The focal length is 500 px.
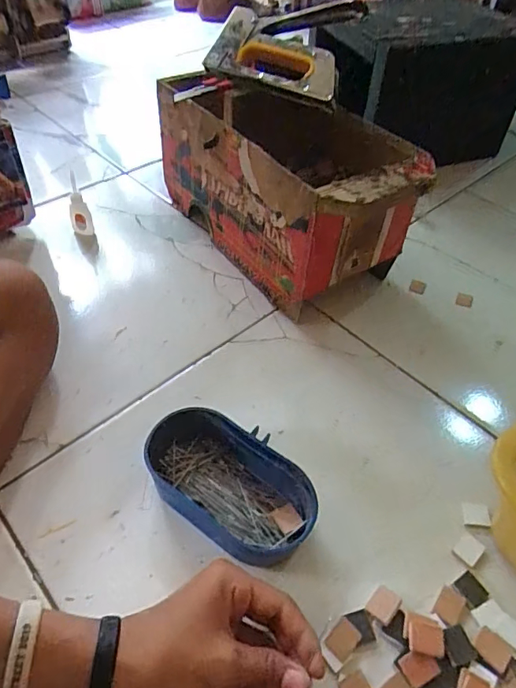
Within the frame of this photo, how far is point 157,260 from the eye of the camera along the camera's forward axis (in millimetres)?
681

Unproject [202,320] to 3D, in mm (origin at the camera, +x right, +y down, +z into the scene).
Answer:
(-66, -29, 596)

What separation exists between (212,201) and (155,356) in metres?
0.232

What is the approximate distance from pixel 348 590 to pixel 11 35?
4.041ft

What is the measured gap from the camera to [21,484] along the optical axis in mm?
452

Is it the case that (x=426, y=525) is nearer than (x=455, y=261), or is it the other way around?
(x=426, y=525)

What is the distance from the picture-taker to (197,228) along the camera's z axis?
2.344 ft

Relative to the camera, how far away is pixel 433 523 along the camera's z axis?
1.466ft

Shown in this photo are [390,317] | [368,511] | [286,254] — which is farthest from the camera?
[390,317]

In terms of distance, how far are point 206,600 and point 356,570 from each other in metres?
0.148

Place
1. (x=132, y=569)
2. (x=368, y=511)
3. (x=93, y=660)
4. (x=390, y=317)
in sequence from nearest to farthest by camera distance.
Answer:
(x=93, y=660) < (x=132, y=569) < (x=368, y=511) < (x=390, y=317)

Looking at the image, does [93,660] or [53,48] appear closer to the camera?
[93,660]

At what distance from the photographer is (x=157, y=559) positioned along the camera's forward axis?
41.5 cm

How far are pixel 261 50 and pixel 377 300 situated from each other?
32.6 cm

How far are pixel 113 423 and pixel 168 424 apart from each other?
76 mm

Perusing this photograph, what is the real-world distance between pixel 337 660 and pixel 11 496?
30.1 cm

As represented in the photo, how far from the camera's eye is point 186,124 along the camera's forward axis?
65.8cm

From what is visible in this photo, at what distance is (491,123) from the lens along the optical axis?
88.9 cm

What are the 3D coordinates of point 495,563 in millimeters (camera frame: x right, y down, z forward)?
(198, 182, 428)

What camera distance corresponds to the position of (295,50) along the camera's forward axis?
0.538 metres

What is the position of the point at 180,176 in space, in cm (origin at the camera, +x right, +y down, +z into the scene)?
(-11.3, -24.6, 71.9)

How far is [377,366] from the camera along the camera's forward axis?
22.32 inches

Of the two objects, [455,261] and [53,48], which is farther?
[53,48]
